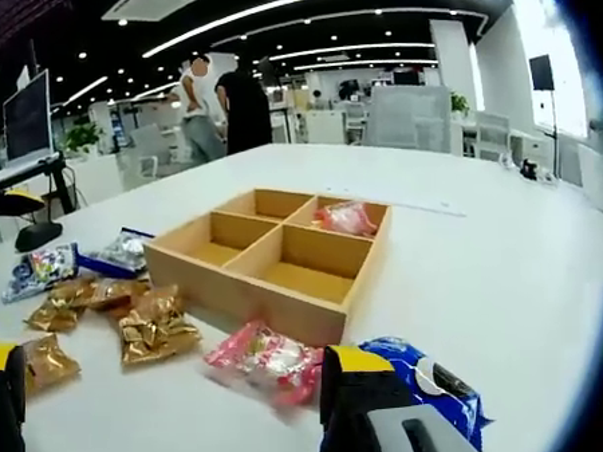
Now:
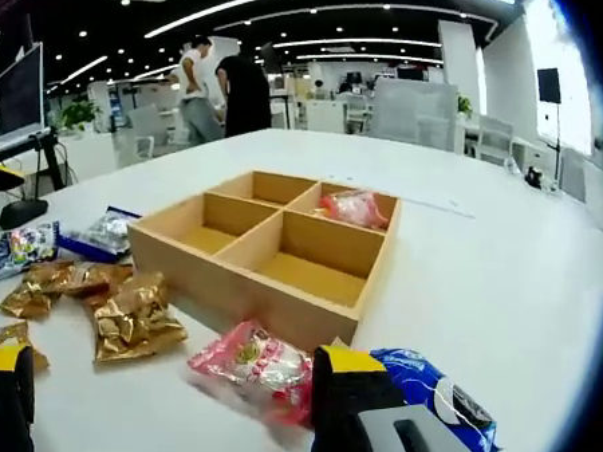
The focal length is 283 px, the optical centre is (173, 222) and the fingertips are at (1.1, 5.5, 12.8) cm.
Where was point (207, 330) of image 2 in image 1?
[218, 331]
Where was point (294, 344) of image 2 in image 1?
[294, 337]
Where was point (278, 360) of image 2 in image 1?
[281, 351]
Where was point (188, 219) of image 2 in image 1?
[197, 236]
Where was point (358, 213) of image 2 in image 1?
[350, 223]
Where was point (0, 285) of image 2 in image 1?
[24, 302]
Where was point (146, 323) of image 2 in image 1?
[165, 329]
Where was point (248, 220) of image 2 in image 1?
[251, 235]
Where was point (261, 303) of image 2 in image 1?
[265, 305]
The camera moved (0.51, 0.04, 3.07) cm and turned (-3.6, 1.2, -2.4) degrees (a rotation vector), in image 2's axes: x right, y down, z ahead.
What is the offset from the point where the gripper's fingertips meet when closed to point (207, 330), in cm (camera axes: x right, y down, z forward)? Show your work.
Same point in image 1: (218, 331)
Lens distortion: too large to triangulate
Estimated depth: about 18.6 cm
Right of the camera: about 2.3 cm
Down from the camera: about 7.5 cm
From the fingertips = (right, down, depth) - fingertips = (2.3, 7.5, 18.6) - (1.1, 5.5, 12.8) = (1.2, 2.0, 5.8) cm
Between the fingers? no
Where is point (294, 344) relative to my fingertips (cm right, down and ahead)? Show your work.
Same point in image 1: (294, 337)
Lens distortion: too large to triangulate
Estimated depth: about 15.0 cm
Right of the camera: about 7.4 cm
Down from the camera: about 7.4 cm
From the fingertips = (right, down, depth) - fingertips = (7.4, 7.4, 15.0) - (1.1, 5.5, 12.8) = (6.3, 1.9, 2.2) cm
Between the fingers? no
